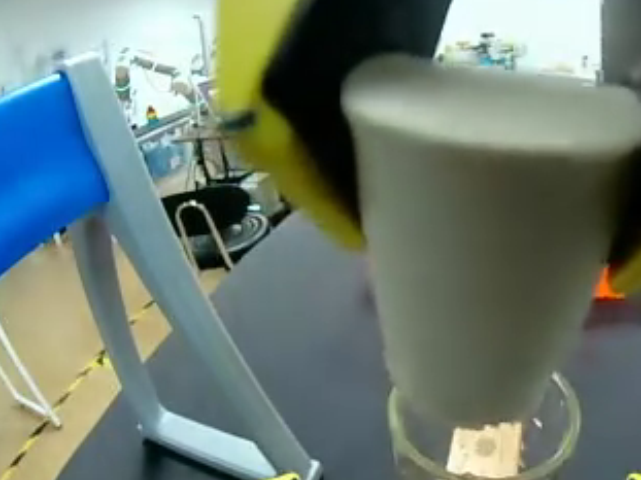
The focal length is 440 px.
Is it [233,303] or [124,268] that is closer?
[233,303]

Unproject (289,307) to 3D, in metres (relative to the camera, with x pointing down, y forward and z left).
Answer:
(0.068, 0.448, 0.033)

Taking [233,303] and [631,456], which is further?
[233,303]

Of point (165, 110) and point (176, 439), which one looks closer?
point (176, 439)

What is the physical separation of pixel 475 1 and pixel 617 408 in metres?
5.055

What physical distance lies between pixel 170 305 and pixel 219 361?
3.9 centimetres

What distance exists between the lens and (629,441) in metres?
0.214

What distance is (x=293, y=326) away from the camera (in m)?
0.419

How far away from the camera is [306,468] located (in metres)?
0.249

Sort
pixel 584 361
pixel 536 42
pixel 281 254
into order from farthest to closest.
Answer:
1. pixel 536 42
2. pixel 281 254
3. pixel 584 361

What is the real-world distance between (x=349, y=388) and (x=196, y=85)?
202.4 centimetres

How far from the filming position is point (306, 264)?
0.527 m

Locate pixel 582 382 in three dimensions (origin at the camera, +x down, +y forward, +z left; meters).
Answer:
(0.106, 0.275, -0.195)

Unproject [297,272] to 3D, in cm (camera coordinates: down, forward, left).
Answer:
(3.7, 51.2, 2.7)

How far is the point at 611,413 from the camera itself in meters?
0.240

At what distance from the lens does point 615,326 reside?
12.63 inches

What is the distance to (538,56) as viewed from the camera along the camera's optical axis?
421.2cm

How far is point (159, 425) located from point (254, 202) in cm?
231.2

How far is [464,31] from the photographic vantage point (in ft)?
14.448

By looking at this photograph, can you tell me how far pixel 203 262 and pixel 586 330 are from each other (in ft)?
3.854

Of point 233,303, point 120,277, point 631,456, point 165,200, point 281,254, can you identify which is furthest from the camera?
point 120,277

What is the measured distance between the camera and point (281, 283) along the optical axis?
19.55 inches

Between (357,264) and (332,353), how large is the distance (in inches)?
5.99
